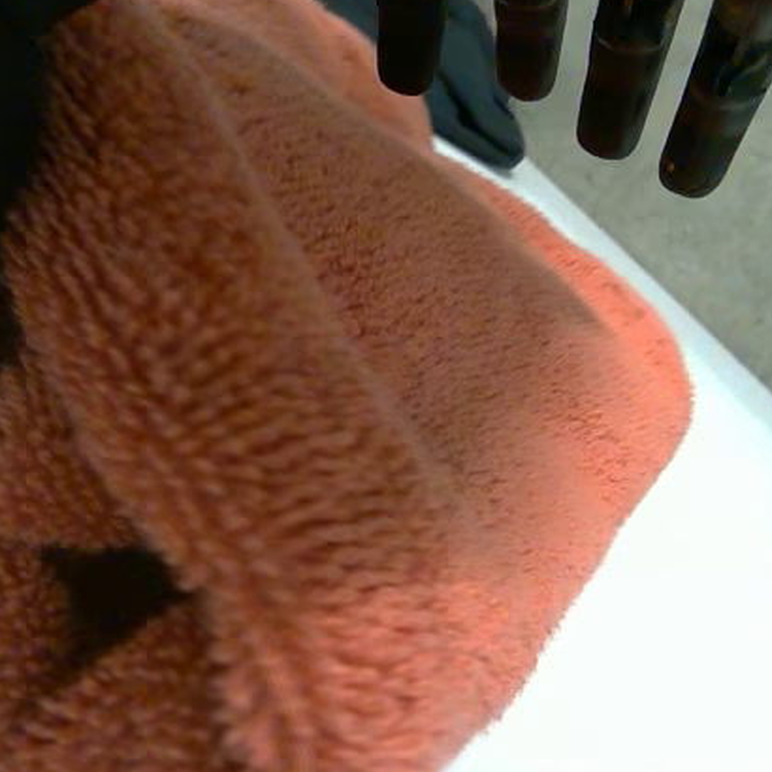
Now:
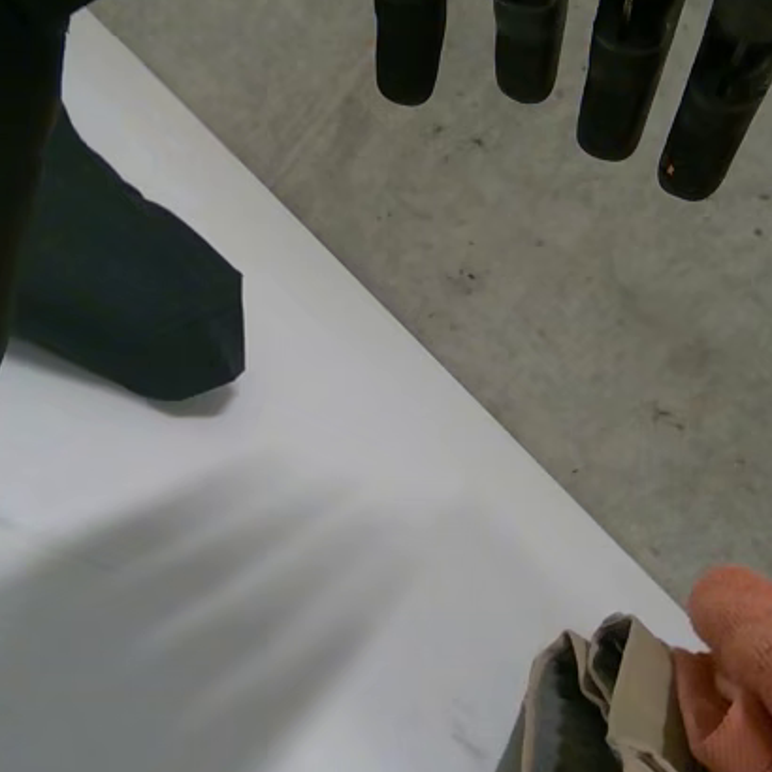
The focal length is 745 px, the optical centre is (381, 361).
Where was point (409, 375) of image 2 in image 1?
out of view
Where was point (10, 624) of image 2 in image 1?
out of view
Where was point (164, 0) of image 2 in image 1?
[653, 187]
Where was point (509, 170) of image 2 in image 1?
out of view
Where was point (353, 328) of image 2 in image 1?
out of view
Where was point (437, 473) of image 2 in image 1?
out of view
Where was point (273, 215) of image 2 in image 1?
out of view
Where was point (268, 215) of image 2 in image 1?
out of view
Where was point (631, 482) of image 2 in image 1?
out of view
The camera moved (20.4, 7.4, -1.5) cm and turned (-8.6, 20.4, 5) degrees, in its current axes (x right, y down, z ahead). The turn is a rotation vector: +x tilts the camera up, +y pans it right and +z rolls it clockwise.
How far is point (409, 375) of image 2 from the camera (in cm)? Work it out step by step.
Match in image 1: out of view, so can't triangulate
Depth ≈ 59.5 cm
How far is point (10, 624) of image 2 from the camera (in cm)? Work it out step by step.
Match in image 1: out of view, so can't triangulate
Depth ≈ 19.9 cm
